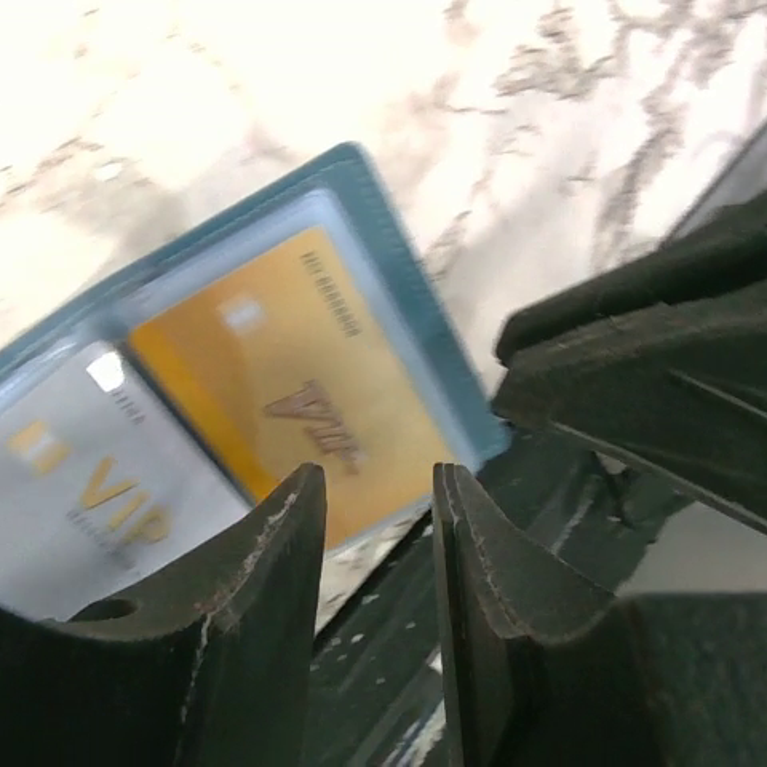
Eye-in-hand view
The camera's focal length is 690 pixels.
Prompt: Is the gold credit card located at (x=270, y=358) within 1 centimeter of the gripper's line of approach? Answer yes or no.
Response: No.

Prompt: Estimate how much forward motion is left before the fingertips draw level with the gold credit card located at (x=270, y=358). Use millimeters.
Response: 39 millimeters.

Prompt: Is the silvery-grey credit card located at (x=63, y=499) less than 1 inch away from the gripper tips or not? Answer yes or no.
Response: No.

